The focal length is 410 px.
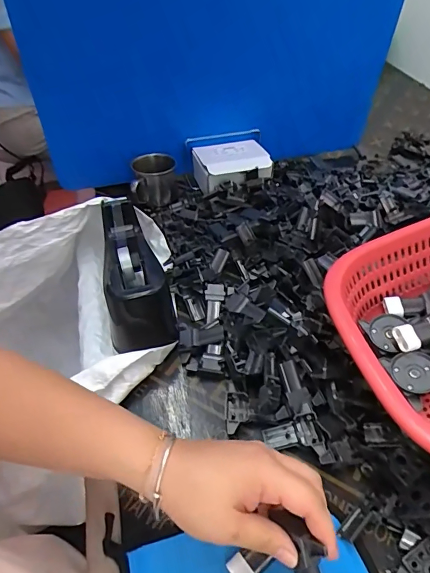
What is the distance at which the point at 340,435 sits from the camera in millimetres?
421

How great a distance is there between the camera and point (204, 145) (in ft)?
2.489

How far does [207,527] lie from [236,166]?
1.819ft

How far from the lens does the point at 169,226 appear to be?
0.655m

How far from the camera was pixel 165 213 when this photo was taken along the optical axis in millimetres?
700

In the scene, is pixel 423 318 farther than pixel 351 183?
No

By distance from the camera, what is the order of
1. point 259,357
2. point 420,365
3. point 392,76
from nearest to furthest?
1. point 420,365
2. point 259,357
3. point 392,76

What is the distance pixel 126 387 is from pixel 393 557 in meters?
0.298

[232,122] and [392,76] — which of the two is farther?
[392,76]

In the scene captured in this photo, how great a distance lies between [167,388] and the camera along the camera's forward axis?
18.49 inches

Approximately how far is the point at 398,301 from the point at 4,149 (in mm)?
1387

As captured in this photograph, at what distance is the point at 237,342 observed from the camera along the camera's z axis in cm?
48.8

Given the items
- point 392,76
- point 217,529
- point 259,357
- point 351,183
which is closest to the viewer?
point 217,529

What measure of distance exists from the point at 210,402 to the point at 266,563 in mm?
165

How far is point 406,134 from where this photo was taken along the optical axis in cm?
87.0

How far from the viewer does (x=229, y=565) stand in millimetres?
346

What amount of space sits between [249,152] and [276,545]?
2.017 feet

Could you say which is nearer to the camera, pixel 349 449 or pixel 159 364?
pixel 349 449

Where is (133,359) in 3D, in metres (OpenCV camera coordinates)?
(-0.090, 0.081, 0.449)

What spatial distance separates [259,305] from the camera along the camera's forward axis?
0.515m

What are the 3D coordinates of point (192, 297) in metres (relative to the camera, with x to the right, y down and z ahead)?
(-0.031, 0.015, 0.553)

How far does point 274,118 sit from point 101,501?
620mm

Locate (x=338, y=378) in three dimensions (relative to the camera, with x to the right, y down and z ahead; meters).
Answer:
(0.134, 0.100, 0.445)
